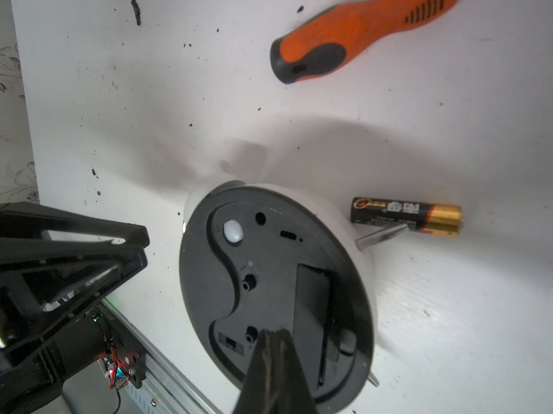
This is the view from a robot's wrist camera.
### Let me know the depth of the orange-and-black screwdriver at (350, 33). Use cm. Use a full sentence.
The orange-and-black screwdriver at (350, 33) has a depth from the camera of 11.2 cm.

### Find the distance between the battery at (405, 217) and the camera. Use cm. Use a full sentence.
From the lens, the battery at (405, 217) is about 12.1 cm away.

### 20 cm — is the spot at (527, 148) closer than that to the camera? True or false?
True

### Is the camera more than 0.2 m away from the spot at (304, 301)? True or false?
False

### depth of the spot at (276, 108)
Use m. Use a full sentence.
The camera is separated from the spot at (276, 108) by 0.157 m.

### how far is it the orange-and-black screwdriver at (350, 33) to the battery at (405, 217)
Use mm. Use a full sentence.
The straight-line distance between the orange-and-black screwdriver at (350, 33) and the battery at (405, 217) is 86 mm.

